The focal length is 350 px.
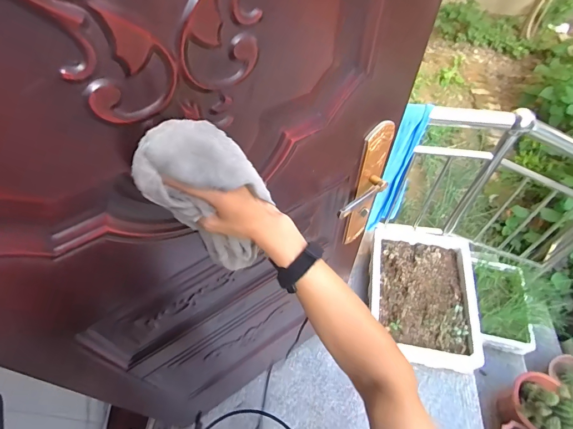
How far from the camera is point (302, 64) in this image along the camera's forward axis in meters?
0.431

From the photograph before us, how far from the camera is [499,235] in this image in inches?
84.12

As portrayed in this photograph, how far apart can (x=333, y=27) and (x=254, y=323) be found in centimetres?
78.6

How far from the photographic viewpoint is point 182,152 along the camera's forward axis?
35.9 centimetres

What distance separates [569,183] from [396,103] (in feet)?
6.787

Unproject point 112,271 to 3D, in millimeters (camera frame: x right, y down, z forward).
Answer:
(-317, 104, 631)

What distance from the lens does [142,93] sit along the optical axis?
1.078 feet

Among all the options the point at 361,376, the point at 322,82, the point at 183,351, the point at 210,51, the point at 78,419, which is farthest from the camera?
the point at 78,419

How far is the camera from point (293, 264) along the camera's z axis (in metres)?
0.422

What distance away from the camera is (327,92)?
0.488 m

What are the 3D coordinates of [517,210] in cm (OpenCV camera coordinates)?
(148.5, -2.7, 222.0)

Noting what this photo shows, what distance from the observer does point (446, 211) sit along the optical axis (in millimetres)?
2304

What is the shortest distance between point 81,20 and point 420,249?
164.8 cm

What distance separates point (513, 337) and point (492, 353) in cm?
19.3

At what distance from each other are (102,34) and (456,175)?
263.1cm

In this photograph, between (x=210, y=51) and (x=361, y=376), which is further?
(x=361, y=376)

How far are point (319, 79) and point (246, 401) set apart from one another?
1.333m

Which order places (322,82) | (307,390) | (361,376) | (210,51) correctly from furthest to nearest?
(307,390) > (322,82) > (361,376) > (210,51)

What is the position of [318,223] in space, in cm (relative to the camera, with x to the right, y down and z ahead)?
(7.1, 2.0, 75.6)

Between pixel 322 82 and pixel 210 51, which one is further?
pixel 322 82

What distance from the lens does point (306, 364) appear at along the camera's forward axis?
1.489 meters

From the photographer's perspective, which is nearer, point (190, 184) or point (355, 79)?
point (190, 184)

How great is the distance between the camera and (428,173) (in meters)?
2.540
